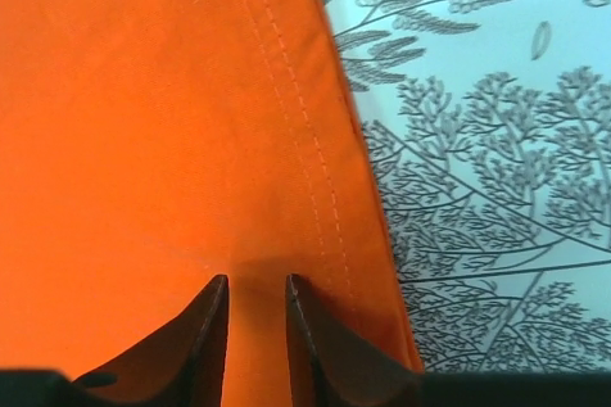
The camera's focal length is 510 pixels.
the depth at the orange cloth at (99, 99)? In m, please. Roughly is fine. Reply in plain English.
Answer:
Measured from the camera, the orange cloth at (99, 99) is 0.16 m away.
State the lateral offset of the orange cloth at (99, 99) with respect to the gripper tips. In m, please. Roughly is fine. Reply in plain English.
Answer:
The lateral shift required before the jaws line up with the orange cloth at (99, 99) is 0.05 m to the left.
